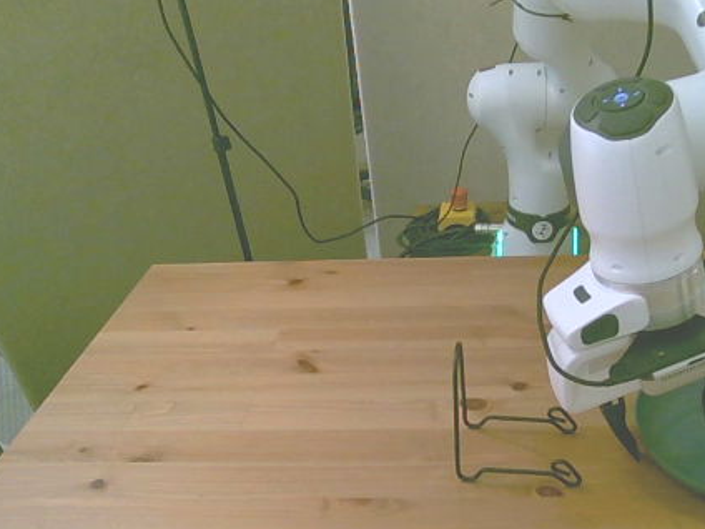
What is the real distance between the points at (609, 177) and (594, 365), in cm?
17.3
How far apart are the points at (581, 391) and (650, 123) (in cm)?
23.3
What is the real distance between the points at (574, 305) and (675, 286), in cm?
8.0
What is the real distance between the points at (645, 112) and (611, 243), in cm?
9.6
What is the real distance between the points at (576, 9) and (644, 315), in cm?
33.5
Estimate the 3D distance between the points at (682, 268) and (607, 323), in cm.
6.9
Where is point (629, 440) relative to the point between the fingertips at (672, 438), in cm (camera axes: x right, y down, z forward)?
-5.0, -0.4, -2.7
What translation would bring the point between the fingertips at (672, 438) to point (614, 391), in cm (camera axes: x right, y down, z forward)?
-7.7, -5.5, -7.3
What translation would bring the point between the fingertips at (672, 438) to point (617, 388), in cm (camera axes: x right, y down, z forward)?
-7.4, -5.8, -7.4
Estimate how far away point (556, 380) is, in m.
0.552
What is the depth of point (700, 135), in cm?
49.8
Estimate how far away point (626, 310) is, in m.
0.497
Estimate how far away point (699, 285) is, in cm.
49.8
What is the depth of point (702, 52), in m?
0.553
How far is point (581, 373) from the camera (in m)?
0.545
